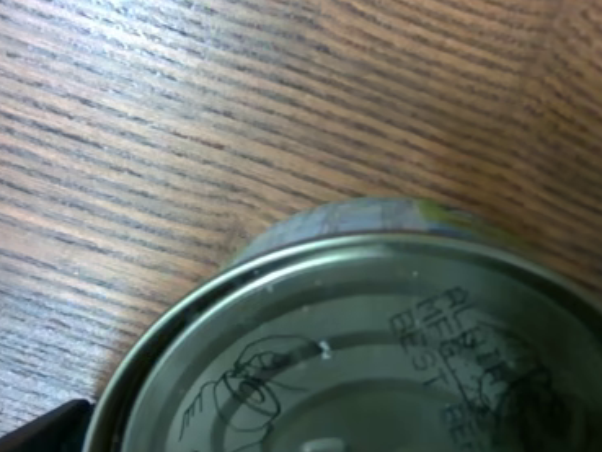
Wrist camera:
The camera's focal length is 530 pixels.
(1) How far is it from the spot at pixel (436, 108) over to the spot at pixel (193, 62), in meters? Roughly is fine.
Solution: About 0.04 meters.
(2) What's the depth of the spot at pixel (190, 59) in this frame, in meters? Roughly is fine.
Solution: About 0.09 meters.
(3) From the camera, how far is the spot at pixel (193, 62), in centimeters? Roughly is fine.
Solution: About 9 centimeters.
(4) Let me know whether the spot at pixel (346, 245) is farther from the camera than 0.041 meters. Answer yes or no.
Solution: Yes.
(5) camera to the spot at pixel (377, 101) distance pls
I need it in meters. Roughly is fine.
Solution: About 0.09 meters.
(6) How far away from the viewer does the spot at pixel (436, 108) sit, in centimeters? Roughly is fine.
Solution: About 8 centimeters.
